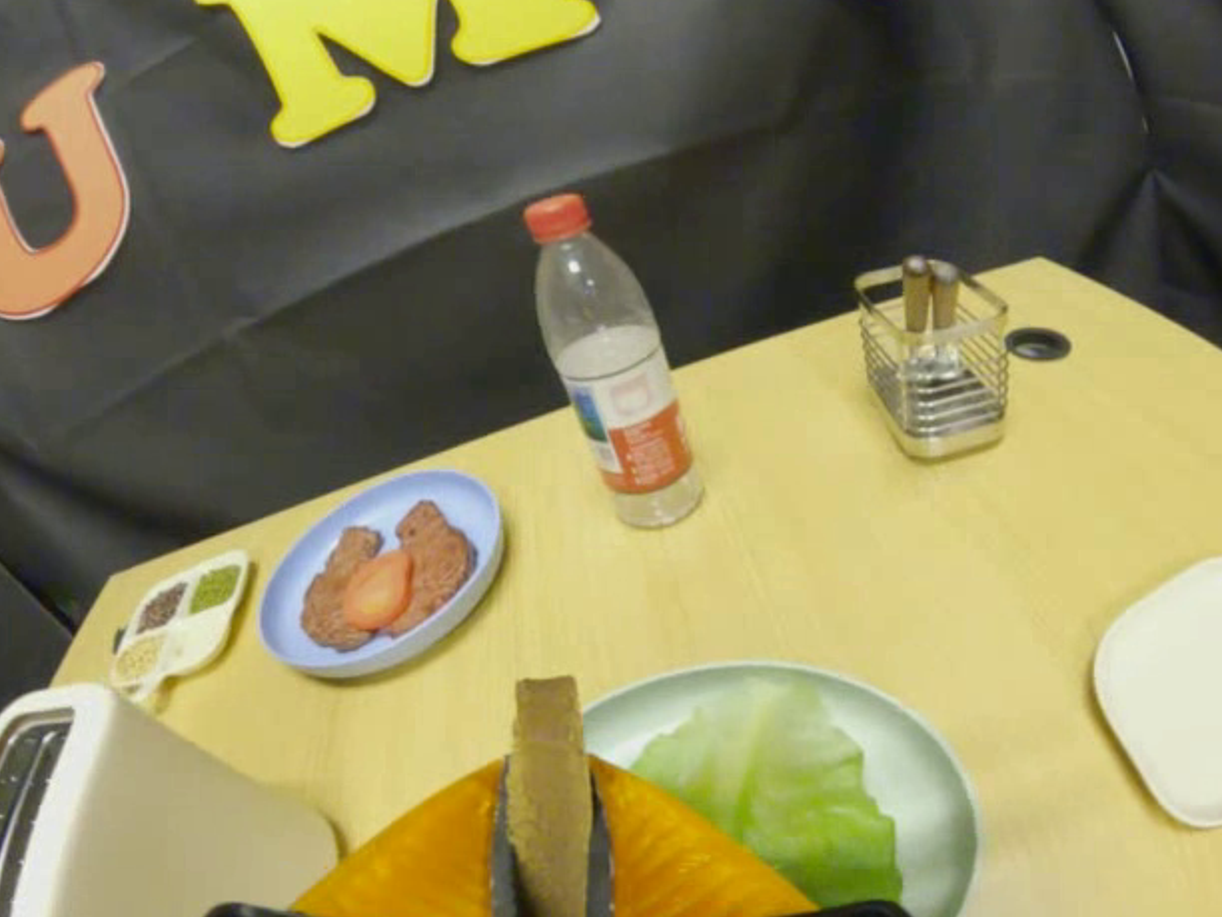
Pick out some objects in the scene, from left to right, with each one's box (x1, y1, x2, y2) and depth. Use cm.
1. blue plate: [258, 469, 505, 679], 49.7 cm
2. brown meat patty: [302, 525, 381, 651], 43.4 cm
3. brown meat patty: [385, 499, 475, 635], 44.3 cm
4. clear plastic bottle: [525, 194, 703, 527], 33.3 cm
5. green lettuce leaf: [631, 677, 903, 907], 22.3 cm
6. metal wire basket: [855, 266, 1008, 459], 35.7 cm

